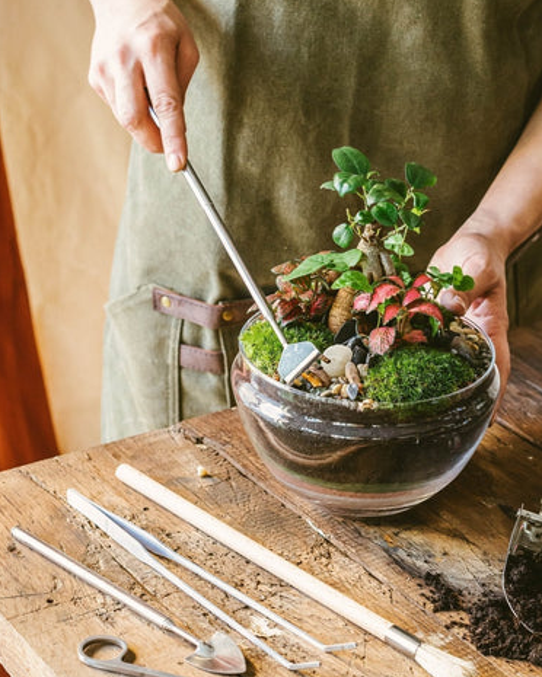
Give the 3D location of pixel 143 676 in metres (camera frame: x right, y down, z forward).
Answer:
(-0.08, 0.22, 0.65)

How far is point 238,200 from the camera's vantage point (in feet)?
3.68

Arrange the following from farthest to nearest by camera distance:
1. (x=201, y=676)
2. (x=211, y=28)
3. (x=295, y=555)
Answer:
1. (x=211, y=28)
2. (x=295, y=555)
3. (x=201, y=676)

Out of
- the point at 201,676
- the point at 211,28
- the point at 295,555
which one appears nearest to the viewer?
the point at 201,676

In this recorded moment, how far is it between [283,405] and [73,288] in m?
1.19

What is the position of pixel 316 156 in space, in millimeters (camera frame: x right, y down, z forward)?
(52, -207, 1117)

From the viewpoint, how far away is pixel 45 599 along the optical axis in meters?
0.71

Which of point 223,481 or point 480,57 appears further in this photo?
point 480,57

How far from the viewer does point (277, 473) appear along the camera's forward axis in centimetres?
81

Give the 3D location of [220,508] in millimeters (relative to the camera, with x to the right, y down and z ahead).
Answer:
(-42, 142, 829)

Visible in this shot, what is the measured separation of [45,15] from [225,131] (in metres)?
0.72

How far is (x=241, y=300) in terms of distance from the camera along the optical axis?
1.17 m

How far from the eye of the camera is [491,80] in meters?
1.13

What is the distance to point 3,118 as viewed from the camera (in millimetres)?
1706

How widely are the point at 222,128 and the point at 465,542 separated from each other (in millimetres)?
534

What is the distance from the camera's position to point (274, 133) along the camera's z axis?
43.2 inches

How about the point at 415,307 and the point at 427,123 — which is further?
the point at 427,123

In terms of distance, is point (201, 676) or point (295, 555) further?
point (295, 555)

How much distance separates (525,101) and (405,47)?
0.21 meters

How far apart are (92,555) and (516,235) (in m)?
0.56

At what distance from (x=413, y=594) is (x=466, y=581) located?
0.16 ft

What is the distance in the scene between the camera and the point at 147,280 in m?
1.21

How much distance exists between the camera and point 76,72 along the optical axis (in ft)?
5.63
